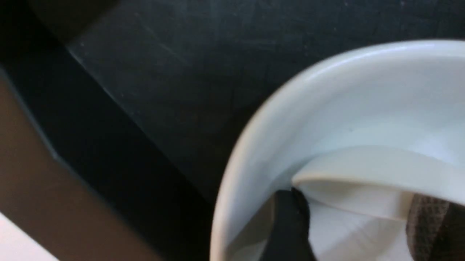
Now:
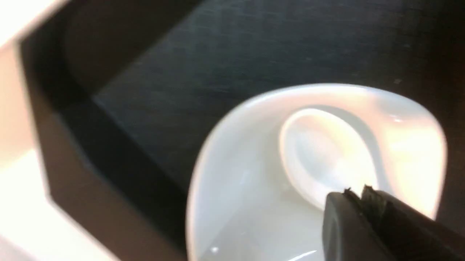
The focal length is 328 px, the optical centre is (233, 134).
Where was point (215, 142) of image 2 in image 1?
[255, 126]
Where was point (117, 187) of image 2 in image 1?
[97, 195]
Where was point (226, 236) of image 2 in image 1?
out of view
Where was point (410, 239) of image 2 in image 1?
on the gripper
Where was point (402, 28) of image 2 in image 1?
out of view
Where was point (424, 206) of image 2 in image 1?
out of view
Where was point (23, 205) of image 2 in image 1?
out of view
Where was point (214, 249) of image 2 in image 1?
out of view
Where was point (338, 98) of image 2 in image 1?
out of view
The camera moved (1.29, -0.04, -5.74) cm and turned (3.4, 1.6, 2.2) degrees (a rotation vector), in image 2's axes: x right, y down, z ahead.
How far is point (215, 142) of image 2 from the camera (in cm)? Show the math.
Same point in image 1: (255, 126)
Lens distortion: small
Without the rotation = (255, 126) rotated by (-3.4, -1.6, -2.2) degrees = (246, 145)
Shift in x = 246 - 215 = 31 px
Pixels from centre = 246 - 233 = 13 px
Depth = (focal length * move right - pixels from centre * move ahead) / shift = (328 * 1.29 - 13 * (-5.74)) / 31 = (423.12 - (-74.62)) / 31 = 497.74 / 31 = 16.1 cm
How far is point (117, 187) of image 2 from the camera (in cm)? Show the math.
Same point in image 1: (97, 195)
Lens distortion: small
Without the rotation = (97, 195) rotated by (-3.4, -1.6, -2.2) degrees = (87, 222)
Shift in y = 222 - 187 = 35 px
Pixels from centre = 222 - 134 = 88 px
Depth = (focal length * move down - pixels from centre * move ahead) / shift = (328 * (-0.04) - 88 * (-5.74)) / 35 = (-13.12 - (-505.12)) / 35 = 492 / 35 = 14.1 cm
